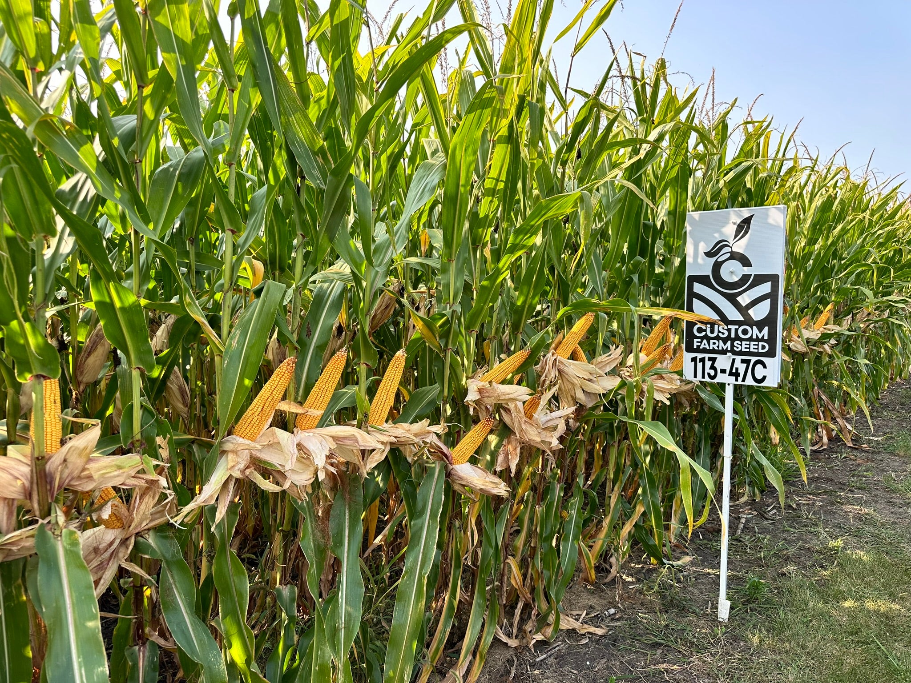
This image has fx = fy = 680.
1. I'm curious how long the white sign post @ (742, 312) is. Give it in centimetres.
139
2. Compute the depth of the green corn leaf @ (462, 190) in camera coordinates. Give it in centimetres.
140
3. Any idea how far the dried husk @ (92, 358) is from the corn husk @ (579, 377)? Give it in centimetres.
116
